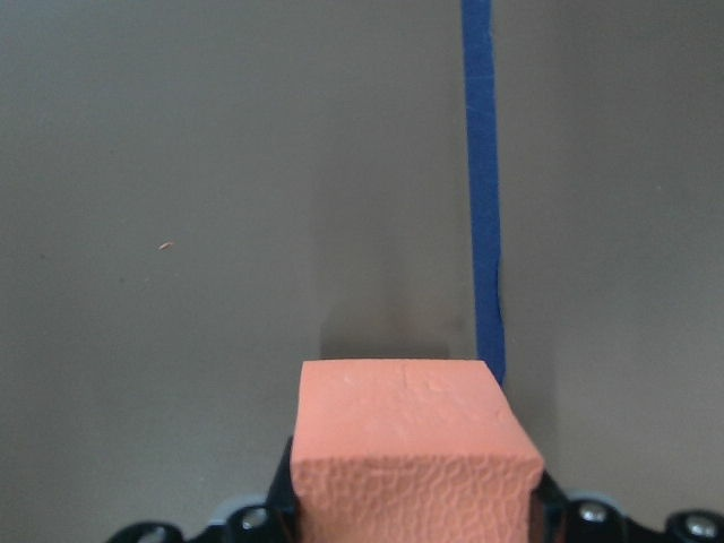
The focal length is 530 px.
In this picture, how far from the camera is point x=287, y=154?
about 0.173 metres
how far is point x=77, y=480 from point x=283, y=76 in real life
about 0.161 metres
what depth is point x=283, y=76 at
about 0.170 metres
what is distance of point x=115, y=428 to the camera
about 0.188 metres
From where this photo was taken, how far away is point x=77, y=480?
about 0.191 metres
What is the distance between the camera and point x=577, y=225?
about 0.175 metres
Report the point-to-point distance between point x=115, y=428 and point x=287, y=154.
about 0.115 metres
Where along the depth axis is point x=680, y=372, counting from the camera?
about 0.182 metres
